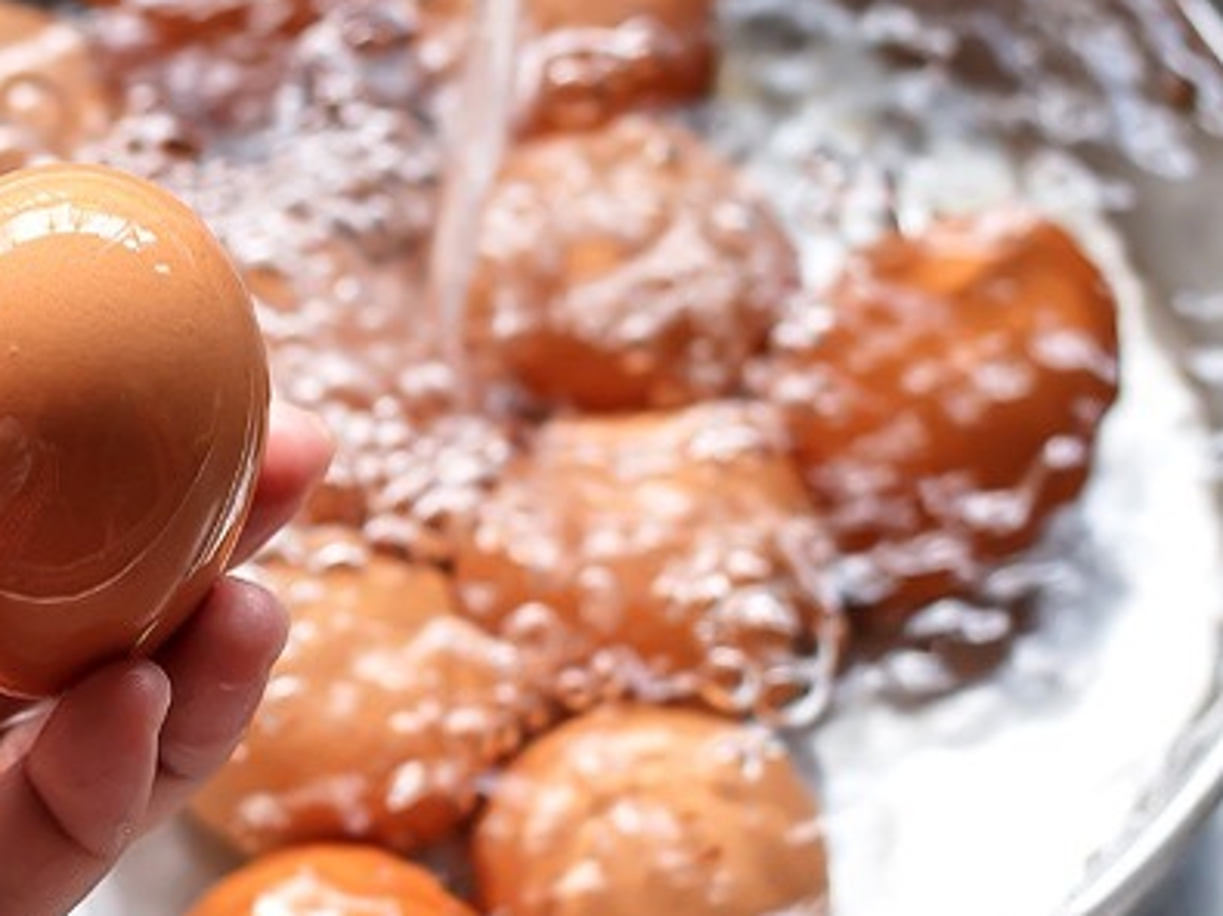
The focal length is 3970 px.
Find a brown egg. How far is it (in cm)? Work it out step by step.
Location: (60, 425)
Edges: (23, 691), (91, 171)
Size in pixels = sqrt((91 - 23)^2 + (691 - 171)^2) = 524 px
Real size: about 5.5 cm
Depth = focal length * real size / size in pixels = 3970 * 5.5 / 524 = 41.7 cm
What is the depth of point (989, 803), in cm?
53.4
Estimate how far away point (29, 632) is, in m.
0.429
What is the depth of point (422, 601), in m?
0.527
